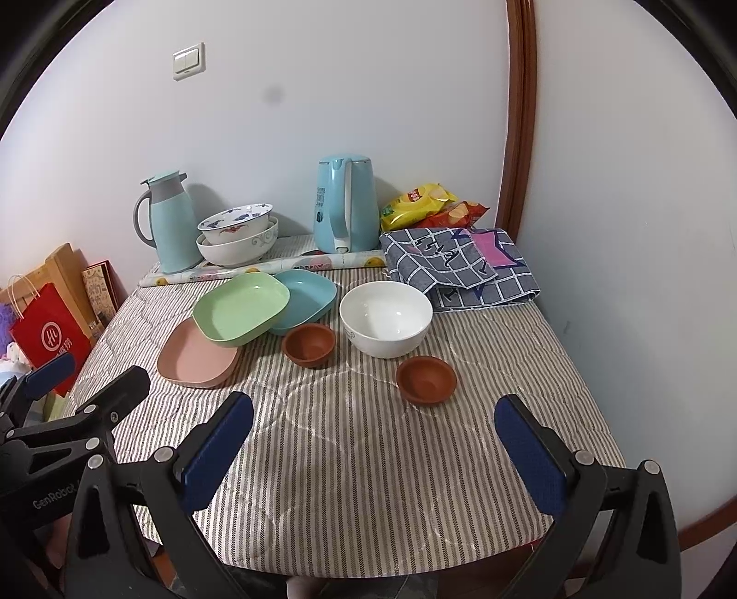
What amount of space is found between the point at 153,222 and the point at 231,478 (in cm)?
57.7

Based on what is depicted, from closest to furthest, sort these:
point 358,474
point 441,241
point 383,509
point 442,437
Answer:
point 383,509 < point 358,474 < point 442,437 < point 441,241

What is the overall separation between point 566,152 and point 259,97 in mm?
689

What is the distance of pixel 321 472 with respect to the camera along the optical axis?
0.854 ft

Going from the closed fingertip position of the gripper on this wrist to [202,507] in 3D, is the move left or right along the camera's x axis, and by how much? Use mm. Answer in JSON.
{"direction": "left", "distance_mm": 55}

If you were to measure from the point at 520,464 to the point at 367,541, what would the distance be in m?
0.211

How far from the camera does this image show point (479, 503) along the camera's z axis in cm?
22.8

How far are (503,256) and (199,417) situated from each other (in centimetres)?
56.9

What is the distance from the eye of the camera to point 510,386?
34.0 cm

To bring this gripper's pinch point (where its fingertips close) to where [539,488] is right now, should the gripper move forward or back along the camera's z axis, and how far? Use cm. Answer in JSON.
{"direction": "back", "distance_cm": 6.2}

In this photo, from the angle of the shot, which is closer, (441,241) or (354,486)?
(354,486)

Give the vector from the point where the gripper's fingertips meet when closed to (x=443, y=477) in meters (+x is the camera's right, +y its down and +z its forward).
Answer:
(0.070, 0.134, 0.125)

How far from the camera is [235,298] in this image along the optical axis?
1.386 feet

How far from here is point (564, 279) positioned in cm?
51.6

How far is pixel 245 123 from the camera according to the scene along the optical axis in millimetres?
503

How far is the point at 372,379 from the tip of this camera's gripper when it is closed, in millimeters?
229

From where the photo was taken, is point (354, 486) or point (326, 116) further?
point (326, 116)

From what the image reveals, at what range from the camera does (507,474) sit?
0.249 m

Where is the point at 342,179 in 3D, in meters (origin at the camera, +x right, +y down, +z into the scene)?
(-0.057, -0.232, 0.449)

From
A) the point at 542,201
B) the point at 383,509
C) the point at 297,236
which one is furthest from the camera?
the point at 297,236

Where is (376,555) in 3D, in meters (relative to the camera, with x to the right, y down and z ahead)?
(0.002, 0.226, 0.193)

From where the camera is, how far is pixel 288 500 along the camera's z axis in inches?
9.16

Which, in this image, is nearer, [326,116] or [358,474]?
[358,474]

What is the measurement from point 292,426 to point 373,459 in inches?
3.91

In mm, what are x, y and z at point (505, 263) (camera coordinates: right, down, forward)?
(250, -95, 493)

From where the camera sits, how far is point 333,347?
0.358 m

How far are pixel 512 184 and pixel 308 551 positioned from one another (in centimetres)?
82.6
